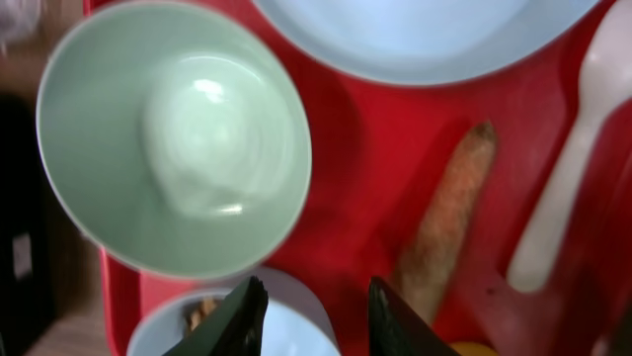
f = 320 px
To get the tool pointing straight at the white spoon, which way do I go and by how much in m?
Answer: 0.138 m right; 0.053 m up
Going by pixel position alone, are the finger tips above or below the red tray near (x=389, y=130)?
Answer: below
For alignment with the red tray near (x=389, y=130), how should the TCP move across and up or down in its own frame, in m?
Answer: 0.039 m right; 0.021 m up
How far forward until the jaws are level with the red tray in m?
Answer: approx. 0.094 m
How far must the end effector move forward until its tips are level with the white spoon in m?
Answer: approx. 0.088 m
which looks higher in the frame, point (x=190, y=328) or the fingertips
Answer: the fingertips
